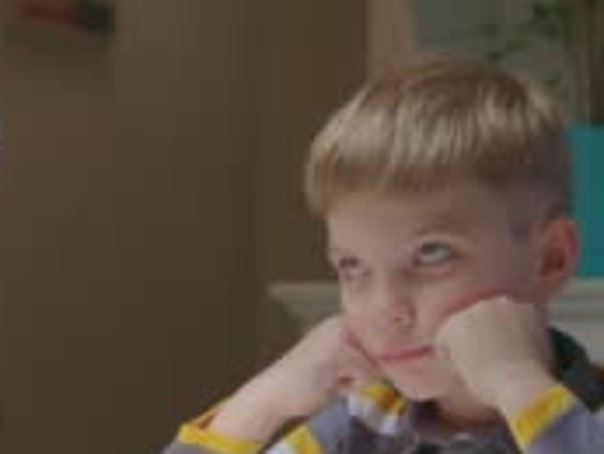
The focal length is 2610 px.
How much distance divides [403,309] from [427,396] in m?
0.06

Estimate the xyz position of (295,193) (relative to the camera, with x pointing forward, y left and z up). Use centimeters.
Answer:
(587, 2, 7)

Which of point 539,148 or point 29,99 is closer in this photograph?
point 539,148

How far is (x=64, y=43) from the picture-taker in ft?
15.0

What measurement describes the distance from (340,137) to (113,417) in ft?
9.91

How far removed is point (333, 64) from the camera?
585 centimetres

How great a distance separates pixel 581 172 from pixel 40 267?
162cm

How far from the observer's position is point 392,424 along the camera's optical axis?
1.80 m

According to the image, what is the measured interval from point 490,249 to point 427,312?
0.07m

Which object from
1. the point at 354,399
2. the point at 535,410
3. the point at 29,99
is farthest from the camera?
the point at 29,99

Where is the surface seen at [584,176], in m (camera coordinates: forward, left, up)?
(3.14, -0.34, 0.06)

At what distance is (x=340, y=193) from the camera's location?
5.75 feet

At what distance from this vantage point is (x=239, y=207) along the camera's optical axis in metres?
5.11

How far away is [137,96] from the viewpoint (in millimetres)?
4797

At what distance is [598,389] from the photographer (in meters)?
1.75

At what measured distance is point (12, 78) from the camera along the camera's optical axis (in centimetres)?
443

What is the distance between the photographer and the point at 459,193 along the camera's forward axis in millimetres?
1728

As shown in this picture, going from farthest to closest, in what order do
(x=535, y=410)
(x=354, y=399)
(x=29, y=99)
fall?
1. (x=29, y=99)
2. (x=354, y=399)
3. (x=535, y=410)

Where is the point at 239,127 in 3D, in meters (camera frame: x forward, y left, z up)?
(5.11, 0.12, 0.19)

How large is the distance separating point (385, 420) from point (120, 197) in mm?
2994

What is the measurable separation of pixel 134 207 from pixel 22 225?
0.36 metres

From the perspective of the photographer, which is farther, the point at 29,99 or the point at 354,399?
the point at 29,99
